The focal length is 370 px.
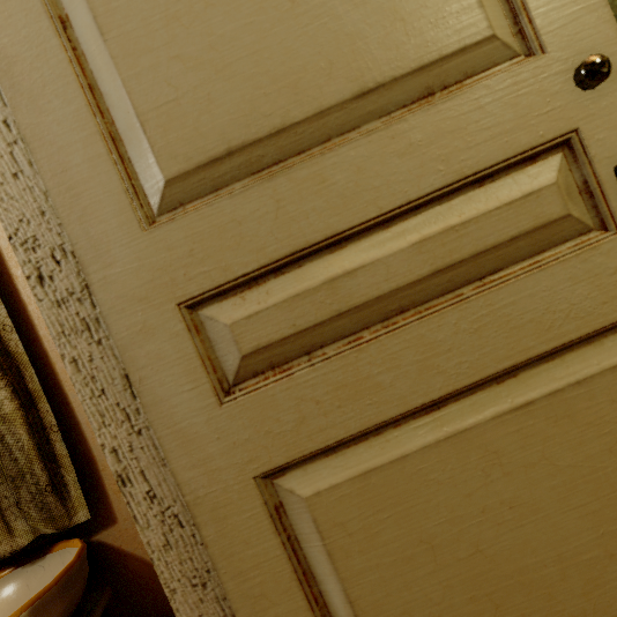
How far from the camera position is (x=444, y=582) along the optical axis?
691 mm

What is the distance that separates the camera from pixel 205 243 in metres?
0.71

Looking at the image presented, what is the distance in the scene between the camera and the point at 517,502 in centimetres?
70

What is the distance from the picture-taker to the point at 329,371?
0.71 m

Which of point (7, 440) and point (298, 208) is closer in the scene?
point (298, 208)

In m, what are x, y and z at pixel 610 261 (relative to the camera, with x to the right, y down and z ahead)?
(0.57, -0.09, 0.73)

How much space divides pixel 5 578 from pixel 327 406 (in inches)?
69.2

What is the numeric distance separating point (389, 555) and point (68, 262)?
86 centimetres

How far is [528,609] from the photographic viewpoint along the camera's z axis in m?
0.69

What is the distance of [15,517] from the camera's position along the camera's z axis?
1411 millimetres

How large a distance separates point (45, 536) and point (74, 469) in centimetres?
30

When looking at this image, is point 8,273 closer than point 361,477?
No

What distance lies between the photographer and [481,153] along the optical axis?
734 millimetres

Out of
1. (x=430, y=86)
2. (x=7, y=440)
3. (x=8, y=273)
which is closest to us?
(x=430, y=86)

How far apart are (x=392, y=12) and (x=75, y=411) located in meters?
1.72

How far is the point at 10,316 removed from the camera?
1539 millimetres

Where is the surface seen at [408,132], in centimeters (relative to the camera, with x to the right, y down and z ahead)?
(19, -33, 73)

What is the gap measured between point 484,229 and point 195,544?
0.84 m

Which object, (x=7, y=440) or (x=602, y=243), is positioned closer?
(x=602, y=243)

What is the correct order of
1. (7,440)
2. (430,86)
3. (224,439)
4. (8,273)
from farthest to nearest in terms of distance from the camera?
(8,273) → (7,440) → (430,86) → (224,439)

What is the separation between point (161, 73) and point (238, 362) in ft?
1.87

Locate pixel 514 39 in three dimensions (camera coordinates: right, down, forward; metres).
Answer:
(0.40, -0.51, 0.77)

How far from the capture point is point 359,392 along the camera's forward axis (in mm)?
705
